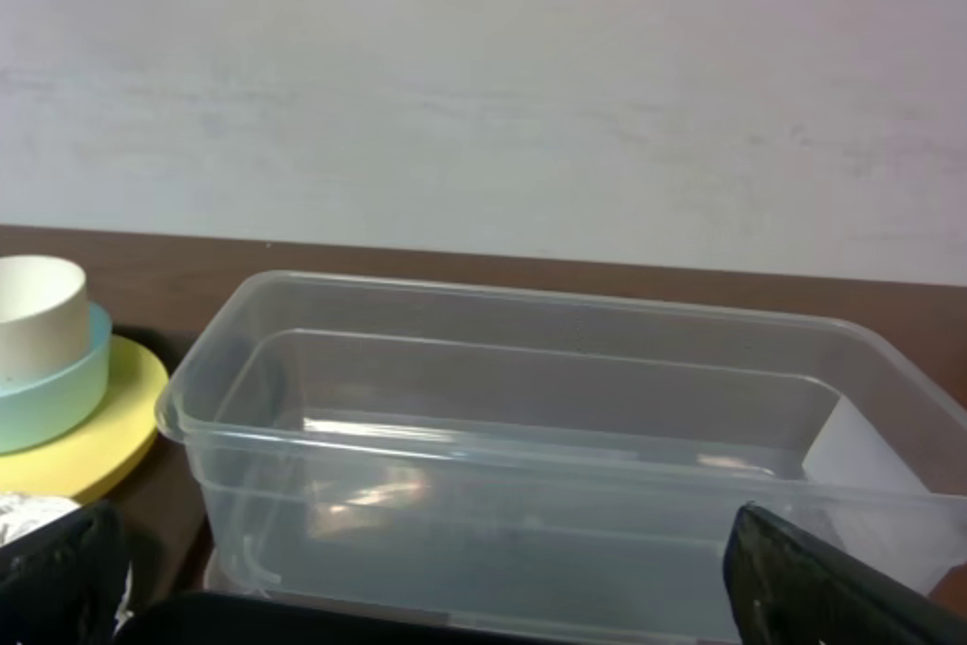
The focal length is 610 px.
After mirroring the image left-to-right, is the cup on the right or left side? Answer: Right.
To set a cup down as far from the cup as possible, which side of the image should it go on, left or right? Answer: Right.
